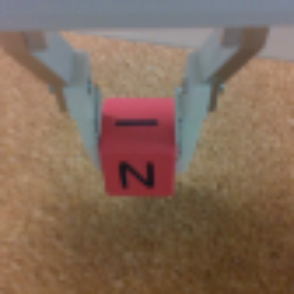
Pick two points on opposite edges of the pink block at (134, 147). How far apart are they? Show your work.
True size ≈ 3.7 cm
Opposite edges: (99, 147), (173, 147)
Size in pixels = 173 - 99 = 74 px
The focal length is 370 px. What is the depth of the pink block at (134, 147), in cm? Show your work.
Depth = focal length * true size / size in pixels = 370 * 3.7 / 74 = 18.5 cm
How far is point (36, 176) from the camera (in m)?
0.232
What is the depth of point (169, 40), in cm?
32.1
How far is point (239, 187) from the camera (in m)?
0.230
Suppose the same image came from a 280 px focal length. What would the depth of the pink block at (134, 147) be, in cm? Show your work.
Depth = focal length * true size / size in pixels = 280 * 3.7 / 74 = 14.0 cm
